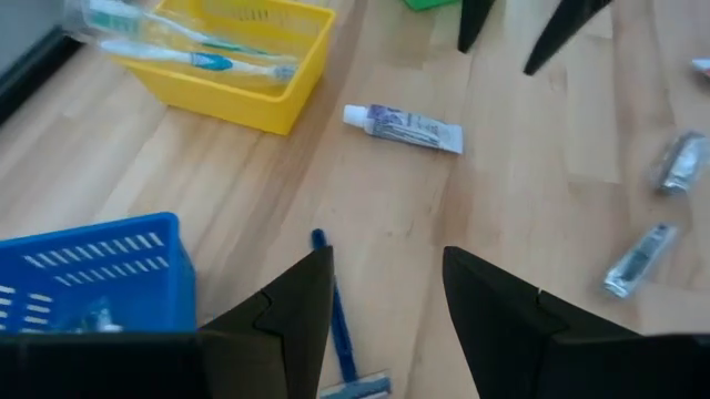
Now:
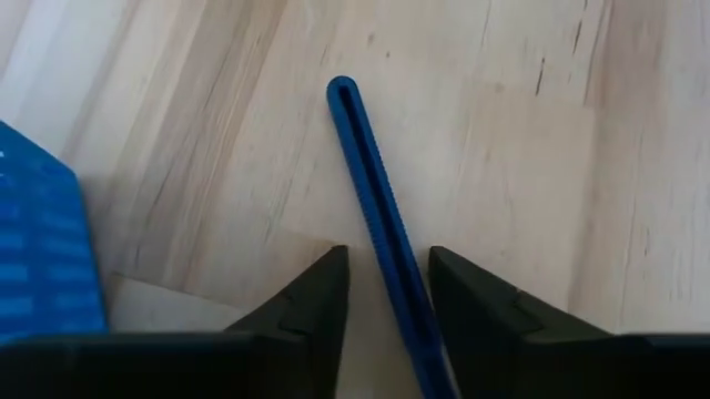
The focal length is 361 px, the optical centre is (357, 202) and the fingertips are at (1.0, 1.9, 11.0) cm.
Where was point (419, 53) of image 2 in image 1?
[355, 218]
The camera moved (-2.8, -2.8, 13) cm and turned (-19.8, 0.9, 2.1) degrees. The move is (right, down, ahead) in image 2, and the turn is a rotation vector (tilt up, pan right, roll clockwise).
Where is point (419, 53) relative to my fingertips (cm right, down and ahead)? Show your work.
Same point in image 1: (355, 218)
Lens distortion: small
Corrected for the turn = (355, 218) rotated by (19.8, -0.9, -2.1) degrees = (347, 90)
Parallax in x = 347 - 419 = -72 px
Pixels from centre = 347 - 357 = -10 px
Depth = (focal length * move right - pixels from centre * move ahead) / parallax = (361 * (-2.8) - (-10) * 13) / (-72) = (-1010.8 - (-130)) / (-72) = -880.8 / (-72) = 12.2 cm
Right of the camera = (x - centre x) * depth / focal length = (419 - 357) * 12.2 / 361 = 2.1 cm
Down from the camera = (y - centre y) * depth / focal length = (53 - 202) * 12.2 / 361 = -5.0 cm
From the fingertips = (right, down, depth) - fingertips = (2.1, -5.0, 12.2) - (1.0, 1.9, 11.0) = (1.1, -6.9, 1.2) cm
If I closed now, would that point be between the fingertips? no
